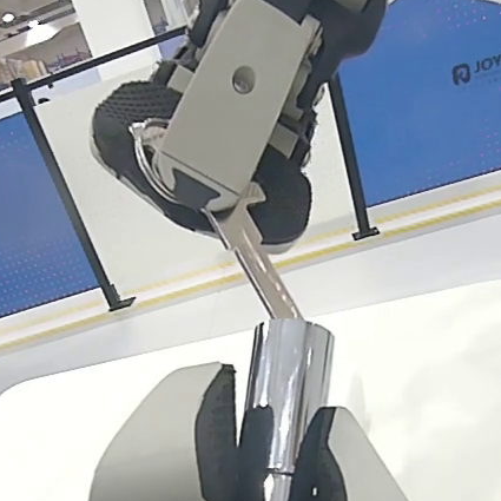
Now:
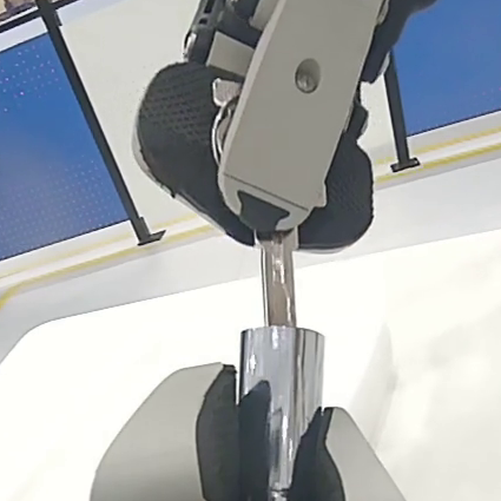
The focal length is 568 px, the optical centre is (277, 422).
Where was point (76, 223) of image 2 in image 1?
[46, 290]
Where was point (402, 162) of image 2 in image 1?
[363, 231]
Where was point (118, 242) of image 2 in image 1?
[89, 308]
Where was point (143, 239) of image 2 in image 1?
[113, 305]
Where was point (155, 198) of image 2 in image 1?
[125, 266]
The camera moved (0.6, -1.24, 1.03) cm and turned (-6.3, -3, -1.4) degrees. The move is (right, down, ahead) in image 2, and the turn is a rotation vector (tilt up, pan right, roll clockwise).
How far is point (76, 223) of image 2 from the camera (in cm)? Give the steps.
Match in image 1: (46, 290)
Lens distortion: small
Corrected for the turn = (46, 290) rotated by (6.3, 3, 1.4) degrees = (77, 220)
Shift in y = 220 - 223 = -3 px, too small to triangulate
Depth ≈ 320.3 cm
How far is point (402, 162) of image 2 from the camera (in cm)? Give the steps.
Match in image 1: (363, 231)
Lens distortion: small
Corrected for the turn = (363, 231) rotated by (6.3, 3, 1.4) degrees = (404, 159)
Shift in y = 159 - 162 = -3 px, too small to triangulate
Depth ≈ 285.9 cm
